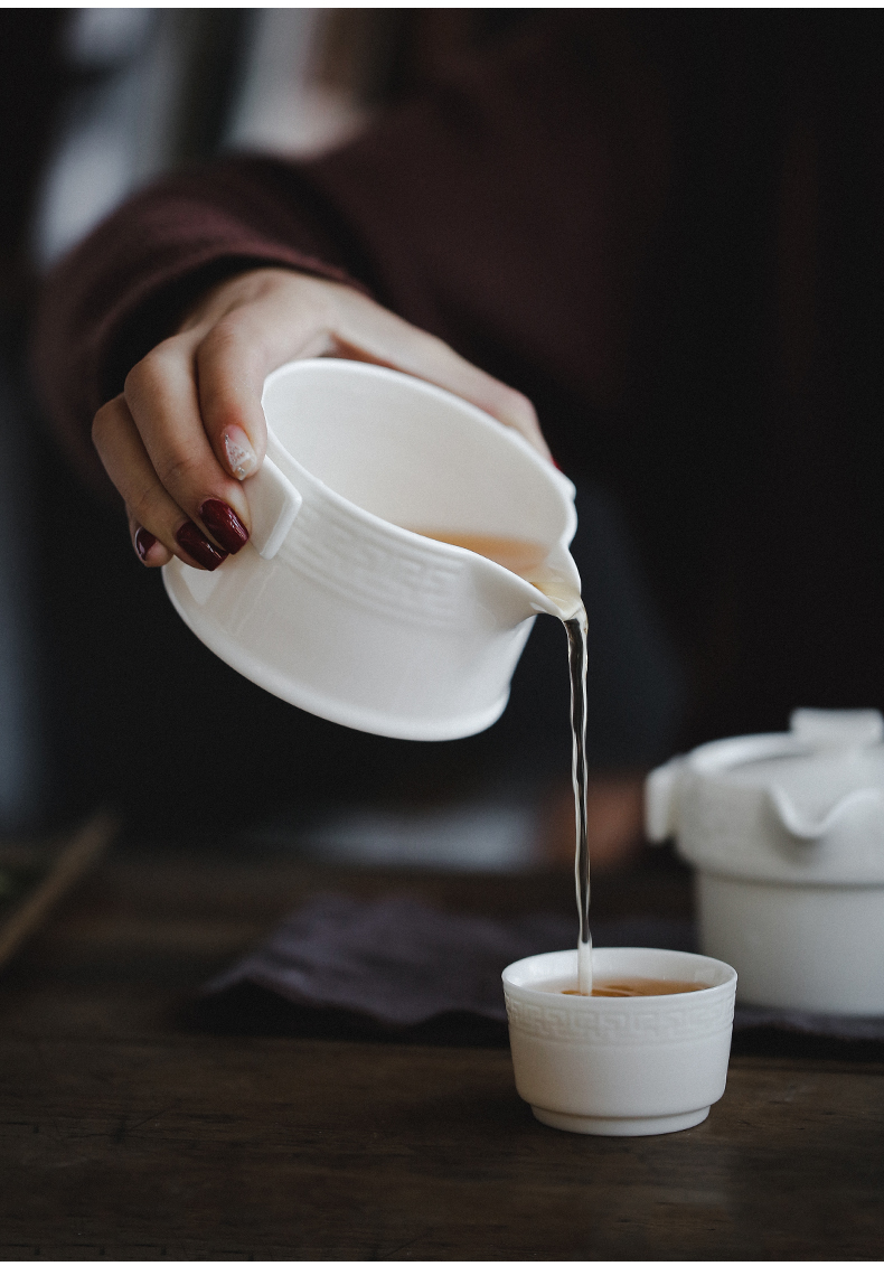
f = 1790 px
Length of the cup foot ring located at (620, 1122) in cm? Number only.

4.3

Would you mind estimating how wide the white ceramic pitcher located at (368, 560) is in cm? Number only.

9.4

